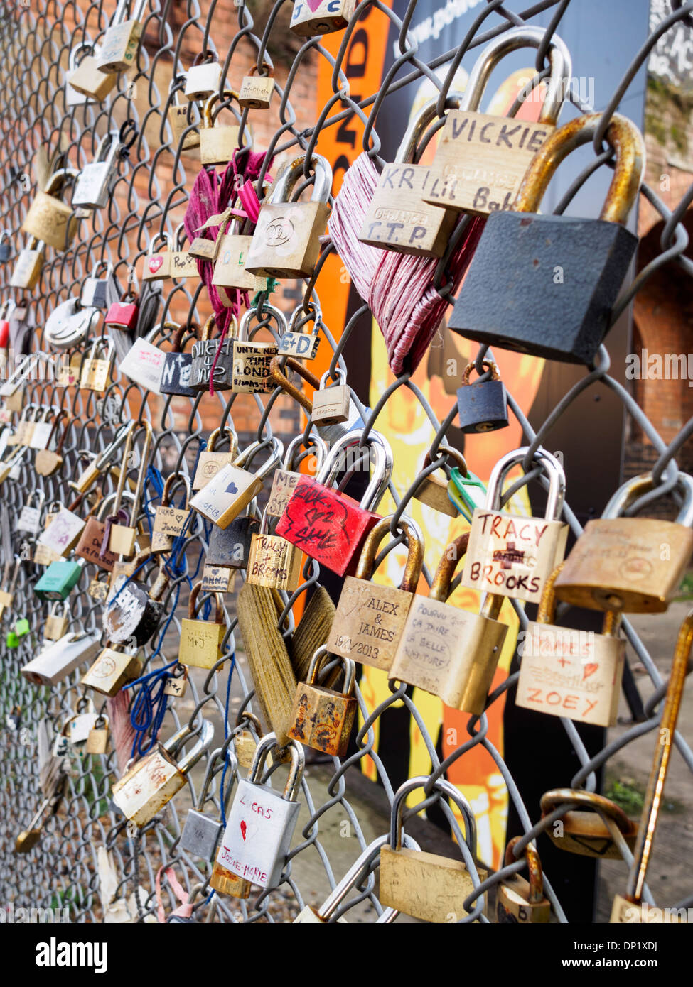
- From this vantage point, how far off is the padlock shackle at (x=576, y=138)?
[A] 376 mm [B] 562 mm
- A
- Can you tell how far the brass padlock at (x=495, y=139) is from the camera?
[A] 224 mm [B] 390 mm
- B
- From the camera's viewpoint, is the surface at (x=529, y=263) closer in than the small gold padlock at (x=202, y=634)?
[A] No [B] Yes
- B
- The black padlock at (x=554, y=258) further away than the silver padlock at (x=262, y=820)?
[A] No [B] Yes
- A
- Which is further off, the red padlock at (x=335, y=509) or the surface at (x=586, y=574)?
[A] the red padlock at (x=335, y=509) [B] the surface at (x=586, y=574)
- A
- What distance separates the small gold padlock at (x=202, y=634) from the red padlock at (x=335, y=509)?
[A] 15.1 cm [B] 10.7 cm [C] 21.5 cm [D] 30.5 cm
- C
